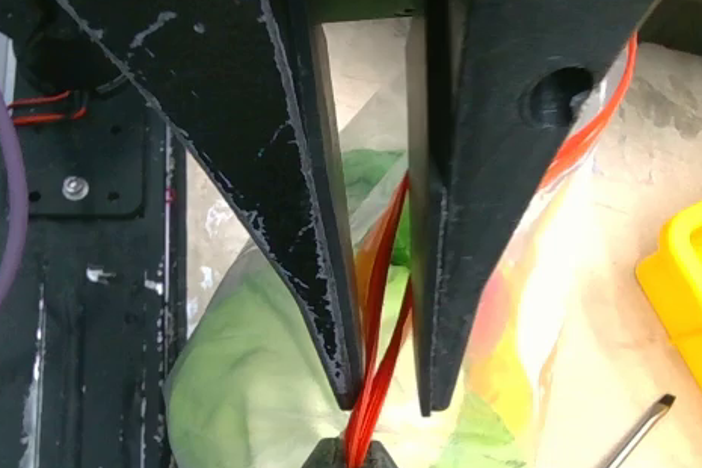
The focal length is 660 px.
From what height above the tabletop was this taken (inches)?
approximately 13.9 inches
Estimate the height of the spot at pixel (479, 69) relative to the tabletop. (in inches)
approximately 11.7 inches
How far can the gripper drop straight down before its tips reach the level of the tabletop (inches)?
approximately 8.1 inches
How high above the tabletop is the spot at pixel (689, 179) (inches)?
approximately 0.0 inches
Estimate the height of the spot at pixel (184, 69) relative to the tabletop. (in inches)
approximately 11.5 inches
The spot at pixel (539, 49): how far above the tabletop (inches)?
approximately 11.8 inches
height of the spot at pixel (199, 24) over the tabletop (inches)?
approximately 11.7 inches
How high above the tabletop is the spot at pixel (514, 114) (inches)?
approximately 11.4 inches
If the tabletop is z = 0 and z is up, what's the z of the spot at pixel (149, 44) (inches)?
approximately 11.6 inches
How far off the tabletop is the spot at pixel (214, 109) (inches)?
approximately 11.3 inches
